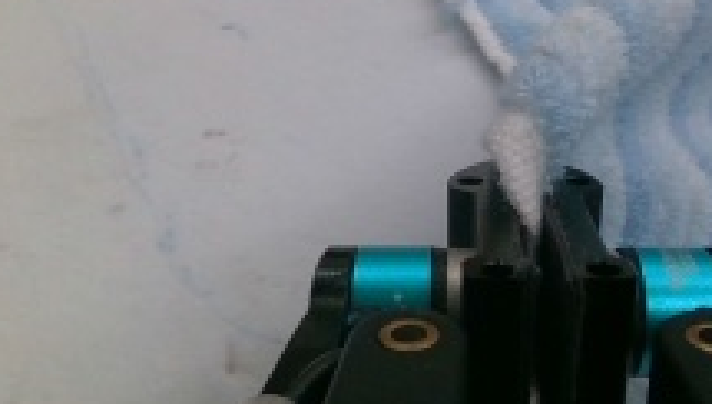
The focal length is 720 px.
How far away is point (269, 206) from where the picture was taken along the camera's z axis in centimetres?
15.5

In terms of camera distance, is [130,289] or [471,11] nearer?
[130,289]

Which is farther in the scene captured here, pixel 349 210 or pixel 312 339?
pixel 349 210

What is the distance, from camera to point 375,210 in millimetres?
156

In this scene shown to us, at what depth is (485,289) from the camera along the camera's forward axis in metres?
0.078

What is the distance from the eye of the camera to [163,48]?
0.182 m

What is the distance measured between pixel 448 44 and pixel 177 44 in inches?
2.69

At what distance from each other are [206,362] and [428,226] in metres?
0.052

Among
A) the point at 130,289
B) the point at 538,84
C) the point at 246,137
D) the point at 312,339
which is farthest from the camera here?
the point at 246,137

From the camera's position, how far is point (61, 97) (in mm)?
171

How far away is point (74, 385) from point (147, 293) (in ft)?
0.067

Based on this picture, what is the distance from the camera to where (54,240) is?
0.149 meters

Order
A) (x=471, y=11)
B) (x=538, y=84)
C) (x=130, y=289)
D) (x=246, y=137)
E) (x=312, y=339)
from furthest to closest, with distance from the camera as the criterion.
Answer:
(x=471, y=11) → (x=246, y=137) → (x=130, y=289) → (x=538, y=84) → (x=312, y=339)

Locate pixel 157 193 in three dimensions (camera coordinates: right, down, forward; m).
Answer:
(-0.041, -0.002, 0.156)

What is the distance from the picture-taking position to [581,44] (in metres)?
0.111

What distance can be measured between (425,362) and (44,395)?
0.289ft

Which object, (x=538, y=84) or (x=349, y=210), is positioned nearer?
(x=538, y=84)

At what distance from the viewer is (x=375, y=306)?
8.3 cm

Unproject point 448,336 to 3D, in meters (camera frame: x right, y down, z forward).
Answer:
(0.009, 0.013, 0.071)

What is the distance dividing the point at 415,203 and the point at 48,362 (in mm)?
76

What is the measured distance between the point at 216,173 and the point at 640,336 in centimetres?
10.6

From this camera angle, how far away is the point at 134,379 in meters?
0.132

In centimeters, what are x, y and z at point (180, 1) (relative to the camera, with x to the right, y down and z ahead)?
(-4.5, -5.2, 19.3)
